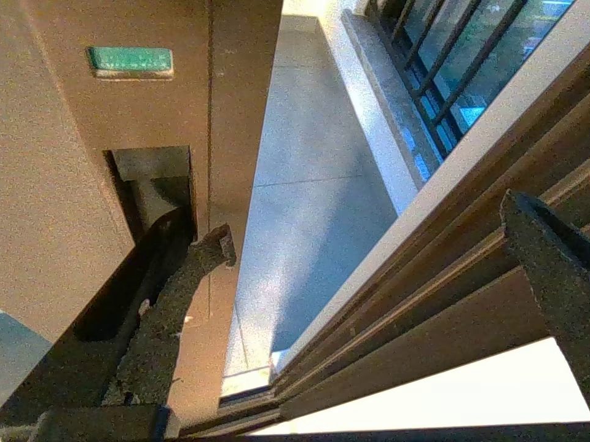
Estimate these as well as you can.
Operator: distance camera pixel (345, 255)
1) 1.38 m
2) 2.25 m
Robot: 1
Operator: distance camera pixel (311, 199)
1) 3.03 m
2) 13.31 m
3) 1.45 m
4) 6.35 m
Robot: 3
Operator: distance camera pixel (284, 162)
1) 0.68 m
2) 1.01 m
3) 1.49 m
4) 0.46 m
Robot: 3
